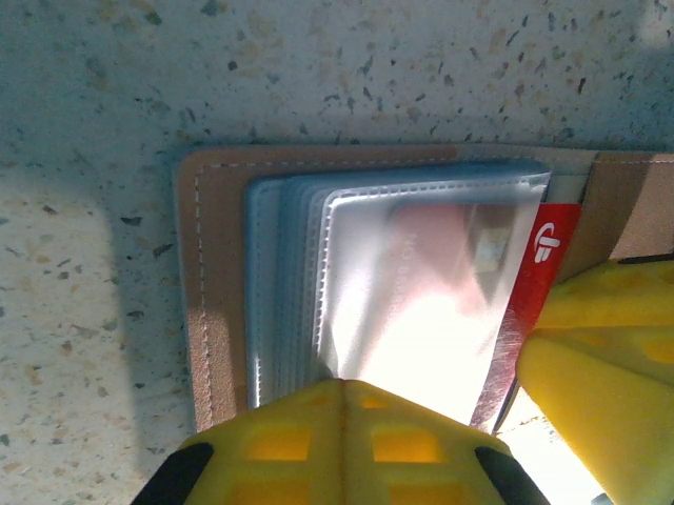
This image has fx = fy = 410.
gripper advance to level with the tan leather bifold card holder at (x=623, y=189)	4.5cm
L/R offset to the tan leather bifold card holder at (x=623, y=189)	7.9cm to the right
